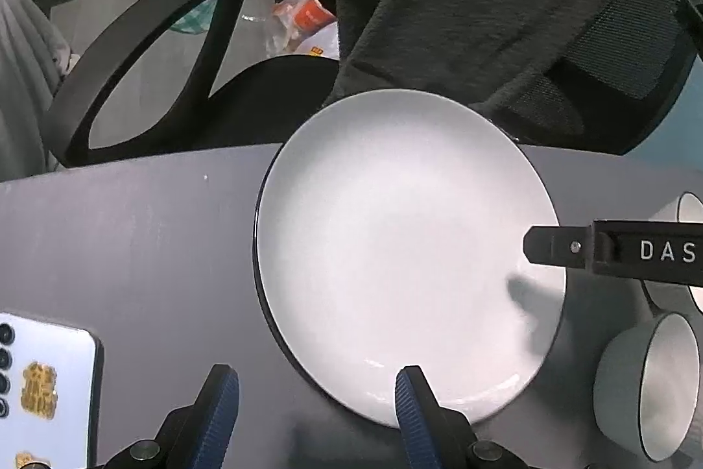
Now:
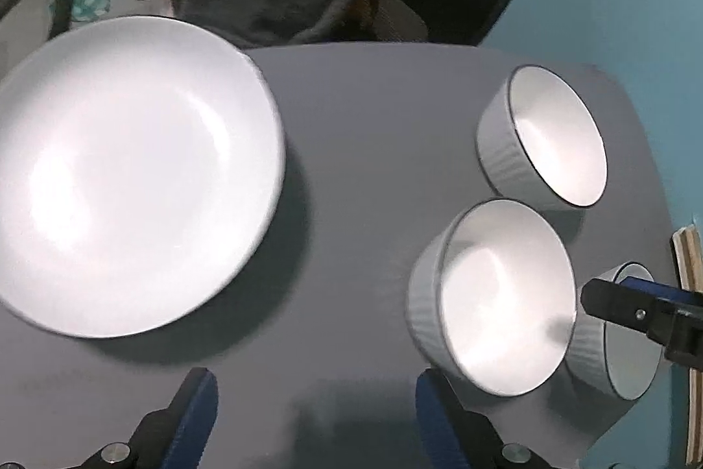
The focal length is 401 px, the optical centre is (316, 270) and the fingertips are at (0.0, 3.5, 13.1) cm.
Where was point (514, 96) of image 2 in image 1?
[681, 221]
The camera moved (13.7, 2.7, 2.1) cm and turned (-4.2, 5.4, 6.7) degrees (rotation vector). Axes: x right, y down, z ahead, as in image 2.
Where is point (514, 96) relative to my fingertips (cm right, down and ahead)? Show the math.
In image 1: (681, 221)
Lens distortion: too large to triangulate
Depth by eye ~ 26.0 cm
Right of the camera ~ 15.2 cm
Down from the camera ~ -13.3 cm
From the fingertips = (right, down, depth) - fingertips = (15.2, -13.3, 26.0) - (0.0, 3.5, 13.1) = (15.2, -16.8, 12.9) cm
Between the fingers? no
